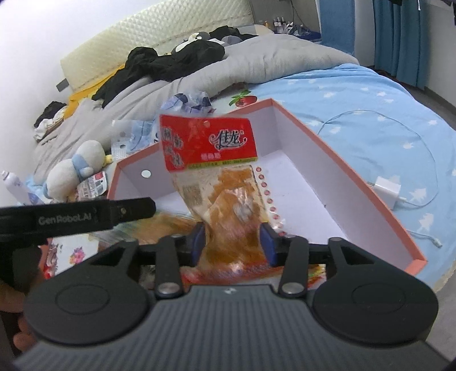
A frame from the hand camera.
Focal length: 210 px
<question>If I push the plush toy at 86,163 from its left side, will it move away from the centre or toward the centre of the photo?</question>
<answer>Toward the centre</answer>
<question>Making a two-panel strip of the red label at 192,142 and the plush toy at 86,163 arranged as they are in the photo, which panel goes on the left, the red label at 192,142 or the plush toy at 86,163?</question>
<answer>The plush toy</answer>
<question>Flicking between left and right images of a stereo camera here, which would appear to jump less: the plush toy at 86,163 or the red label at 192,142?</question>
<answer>The plush toy</answer>
